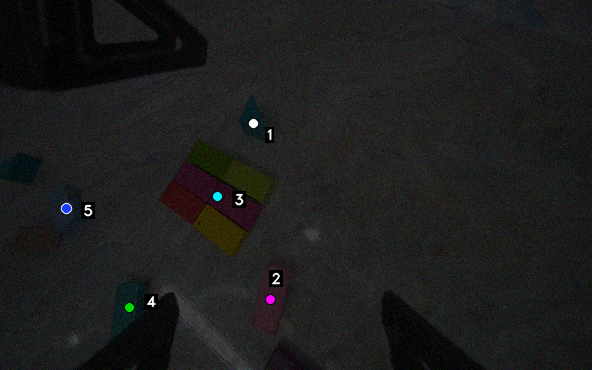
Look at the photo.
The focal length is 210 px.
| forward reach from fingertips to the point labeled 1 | 21 centimetres |
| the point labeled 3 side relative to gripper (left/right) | left |
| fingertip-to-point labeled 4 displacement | left by 18 centimetres; down by 14 centimetres; forward by 9 centimetres |
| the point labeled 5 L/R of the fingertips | left |
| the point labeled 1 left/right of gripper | left |
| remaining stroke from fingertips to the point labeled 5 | 18 centimetres |
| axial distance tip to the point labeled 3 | 16 centimetres |
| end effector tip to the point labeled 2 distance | 14 centimetres |
